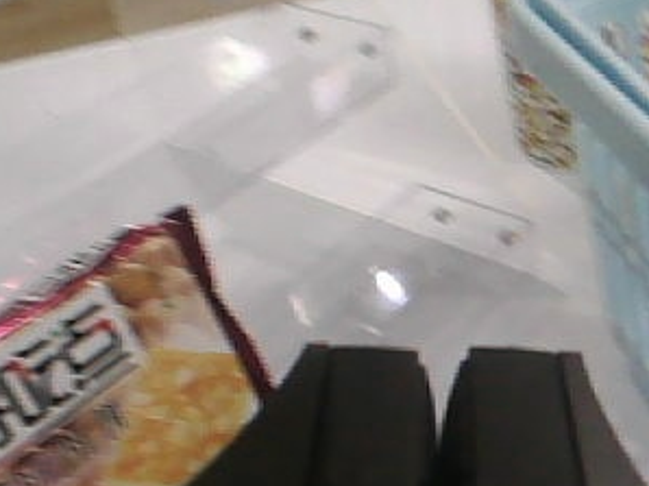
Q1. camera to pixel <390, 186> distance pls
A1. About 66.3 cm.

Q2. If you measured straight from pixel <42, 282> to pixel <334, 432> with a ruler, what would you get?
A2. About 33.3 cm.

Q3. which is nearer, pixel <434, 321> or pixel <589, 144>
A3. Pixel <589, 144>.

